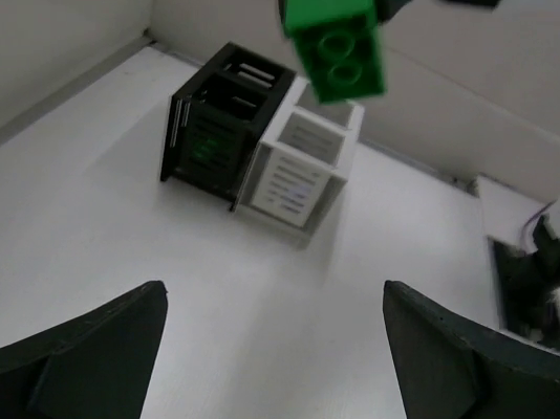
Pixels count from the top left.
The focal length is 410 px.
Query: Are my fingertips within 90 cm of the black container seen at (218,119)?
Result: yep
Query: How big is the sideways gap from the hand to the green lego seen at (330,24), and which way (cm)? Digits only. Count left as positive.
Result: -2.2
Query: Is the gripper going to be short of the green lego seen at (330,24) even after moving 20 cm in the direction it points?
Result: nope
